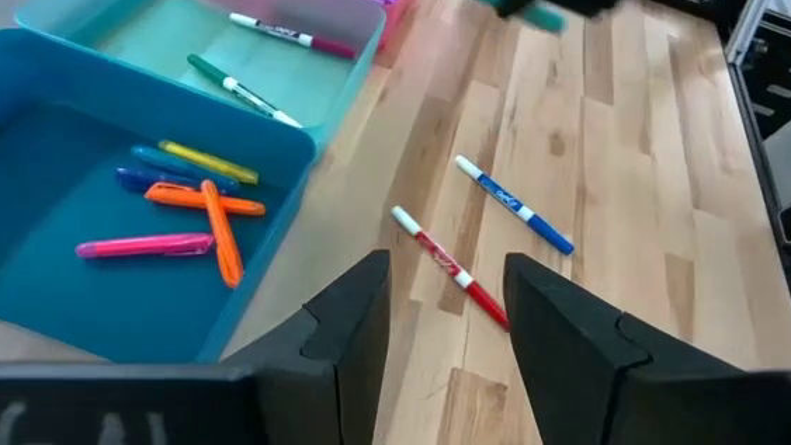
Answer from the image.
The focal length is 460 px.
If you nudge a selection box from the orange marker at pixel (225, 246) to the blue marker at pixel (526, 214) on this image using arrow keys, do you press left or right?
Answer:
Right.
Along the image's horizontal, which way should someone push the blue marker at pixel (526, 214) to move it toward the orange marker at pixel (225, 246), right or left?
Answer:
Left.
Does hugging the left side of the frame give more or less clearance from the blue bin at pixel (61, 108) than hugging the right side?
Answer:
Less.
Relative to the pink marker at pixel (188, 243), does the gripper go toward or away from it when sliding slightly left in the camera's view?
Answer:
Toward.
